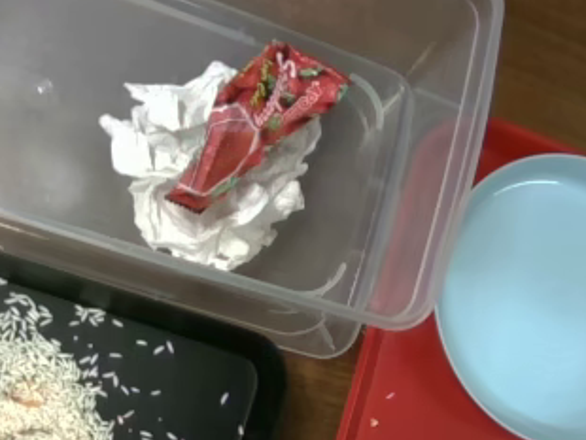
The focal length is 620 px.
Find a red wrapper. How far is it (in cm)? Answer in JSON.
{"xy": [288, 87], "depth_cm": 34.6}
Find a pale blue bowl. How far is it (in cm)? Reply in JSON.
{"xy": [569, 312], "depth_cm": 39.4}
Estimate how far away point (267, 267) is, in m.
0.358
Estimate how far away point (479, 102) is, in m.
0.290
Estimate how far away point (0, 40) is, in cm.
34.6
